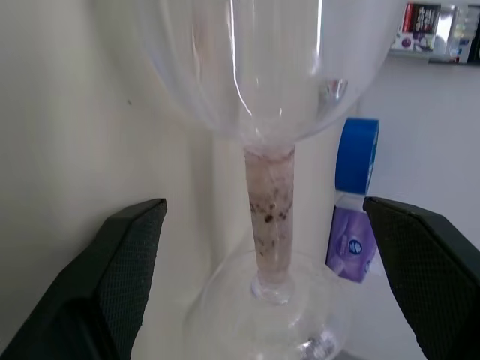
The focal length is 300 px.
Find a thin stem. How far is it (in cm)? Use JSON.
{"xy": [270, 202], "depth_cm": 9.7}
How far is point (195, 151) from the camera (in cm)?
12.8
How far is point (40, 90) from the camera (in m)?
0.070
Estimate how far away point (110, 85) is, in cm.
8.6
